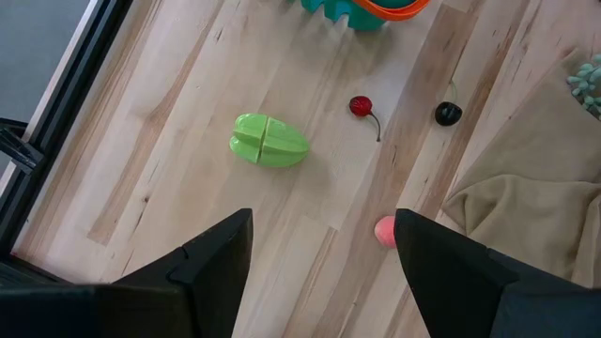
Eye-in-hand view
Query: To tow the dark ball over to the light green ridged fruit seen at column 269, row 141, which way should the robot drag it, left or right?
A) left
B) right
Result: A
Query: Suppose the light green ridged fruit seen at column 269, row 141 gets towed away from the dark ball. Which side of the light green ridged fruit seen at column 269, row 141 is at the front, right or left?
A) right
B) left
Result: B
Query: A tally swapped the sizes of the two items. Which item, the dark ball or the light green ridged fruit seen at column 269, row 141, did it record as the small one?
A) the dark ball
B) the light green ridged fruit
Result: B
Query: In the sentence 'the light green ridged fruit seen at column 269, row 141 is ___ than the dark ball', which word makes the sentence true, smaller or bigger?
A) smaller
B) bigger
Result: B
